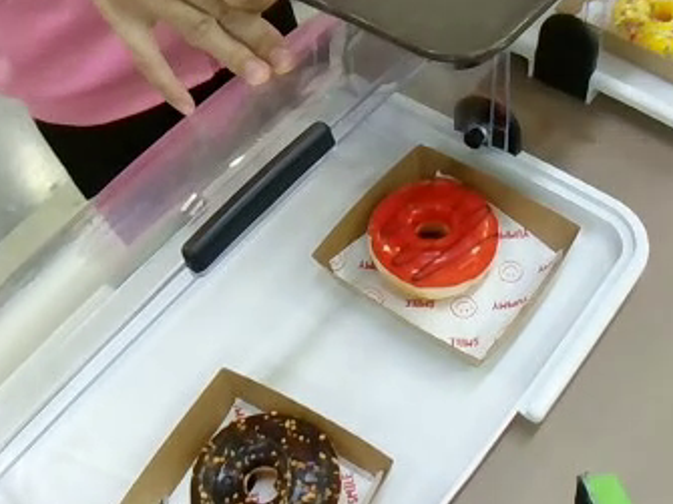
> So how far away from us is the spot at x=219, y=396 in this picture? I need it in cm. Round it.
46
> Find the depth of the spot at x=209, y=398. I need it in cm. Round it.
46
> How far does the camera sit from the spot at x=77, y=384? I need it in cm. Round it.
30
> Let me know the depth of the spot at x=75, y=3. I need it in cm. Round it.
57
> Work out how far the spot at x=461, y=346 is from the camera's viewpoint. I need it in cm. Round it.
48
